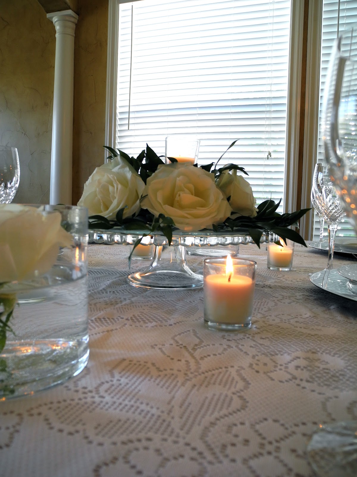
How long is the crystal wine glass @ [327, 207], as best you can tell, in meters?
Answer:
It measures roughly 0.185m.
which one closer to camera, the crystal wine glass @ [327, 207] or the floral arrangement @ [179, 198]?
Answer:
Pretty sure it's the floral arrangement.
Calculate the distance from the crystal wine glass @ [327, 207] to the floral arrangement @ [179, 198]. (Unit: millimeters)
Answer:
About 319mm apart.
